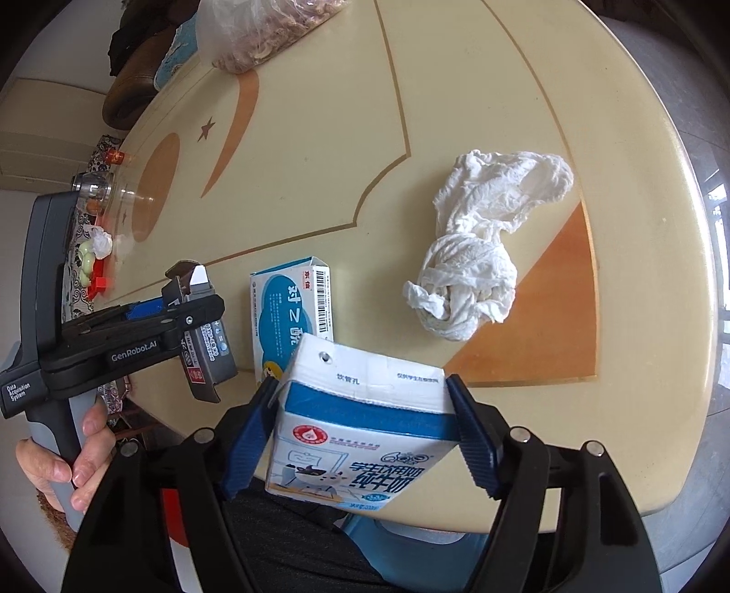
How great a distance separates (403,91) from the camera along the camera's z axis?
15.4 centimetres

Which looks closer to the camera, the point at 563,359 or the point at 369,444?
the point at 369,444

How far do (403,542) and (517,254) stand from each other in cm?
58.3

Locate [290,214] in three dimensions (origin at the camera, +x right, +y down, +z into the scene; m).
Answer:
(-0.053, -0.070, 0.198)

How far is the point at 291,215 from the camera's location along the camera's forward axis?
7.76 inches

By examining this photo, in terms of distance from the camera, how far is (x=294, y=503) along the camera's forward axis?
345 mm

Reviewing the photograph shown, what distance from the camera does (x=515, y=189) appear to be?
115mm

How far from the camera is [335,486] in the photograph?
105 millimetres

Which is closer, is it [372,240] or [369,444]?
[369,444]

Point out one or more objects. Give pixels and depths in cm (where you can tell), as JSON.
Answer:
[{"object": "blue stool", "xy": [411, 534], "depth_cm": 43.6}, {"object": "glass dish", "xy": [95, 186]}, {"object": "round cream table", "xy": [320, 183], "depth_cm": 18.5}, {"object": "crumpled white tissue", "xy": [479, 246], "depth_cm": 11.2}, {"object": "box", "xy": [209, 355], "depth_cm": 16.8}]

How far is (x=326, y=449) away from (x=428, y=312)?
7.4 cm

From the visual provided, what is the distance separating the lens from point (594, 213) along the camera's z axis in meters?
0.11

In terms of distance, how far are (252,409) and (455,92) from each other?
0.21m

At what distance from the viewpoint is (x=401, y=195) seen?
0.16 meters

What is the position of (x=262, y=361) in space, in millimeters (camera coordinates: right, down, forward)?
(-69, 37, 184)

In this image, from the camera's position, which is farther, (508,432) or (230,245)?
(230,245)

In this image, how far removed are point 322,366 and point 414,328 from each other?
0.08 m

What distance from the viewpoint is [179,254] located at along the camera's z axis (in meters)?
0.28
